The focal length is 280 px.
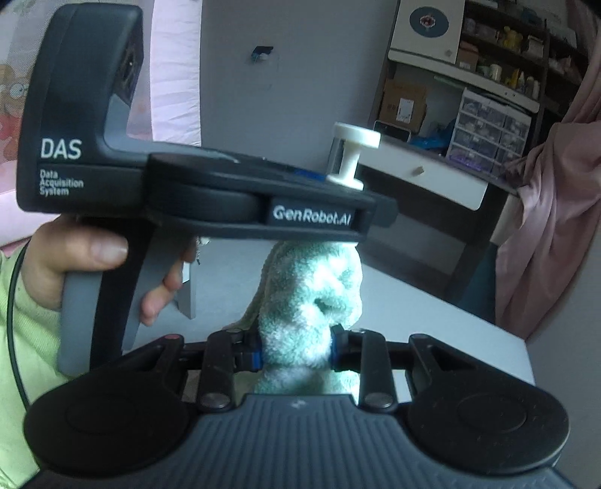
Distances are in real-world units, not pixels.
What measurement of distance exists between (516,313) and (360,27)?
6.298 feet

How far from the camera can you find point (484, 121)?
104.3 centimetres

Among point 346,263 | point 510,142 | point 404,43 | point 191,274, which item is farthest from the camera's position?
point 404,43

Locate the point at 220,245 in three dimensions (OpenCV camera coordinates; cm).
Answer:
(-42.1, -3.0, 149.2)

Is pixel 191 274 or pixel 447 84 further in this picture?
pixel 447 84

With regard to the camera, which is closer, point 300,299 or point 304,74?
point 300,299

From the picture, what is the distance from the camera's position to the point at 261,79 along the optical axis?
1.901 metres

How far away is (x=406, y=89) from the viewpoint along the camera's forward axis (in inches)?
50.60

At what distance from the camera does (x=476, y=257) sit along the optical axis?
1.100 m

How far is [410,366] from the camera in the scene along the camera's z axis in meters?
0.084

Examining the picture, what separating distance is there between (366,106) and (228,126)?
1.202 meters

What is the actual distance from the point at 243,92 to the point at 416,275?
6.352 ft

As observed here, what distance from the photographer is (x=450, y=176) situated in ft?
3.209

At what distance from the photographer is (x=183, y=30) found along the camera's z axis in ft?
1.573

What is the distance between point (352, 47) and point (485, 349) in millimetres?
1903

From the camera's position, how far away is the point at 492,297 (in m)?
1.003

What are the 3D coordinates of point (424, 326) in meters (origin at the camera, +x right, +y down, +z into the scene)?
(0.196, 0.116, 0.389)

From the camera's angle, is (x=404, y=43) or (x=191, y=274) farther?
(x=404, y=43)

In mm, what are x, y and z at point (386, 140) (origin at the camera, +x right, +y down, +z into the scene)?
(377, -468, 1076)

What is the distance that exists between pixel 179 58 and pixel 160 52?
59 mm

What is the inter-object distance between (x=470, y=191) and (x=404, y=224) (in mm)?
727

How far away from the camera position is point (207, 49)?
2033 millimetres

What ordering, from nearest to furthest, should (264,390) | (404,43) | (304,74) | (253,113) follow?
(264,390) < (404,43) < (304,74) < (253,113)
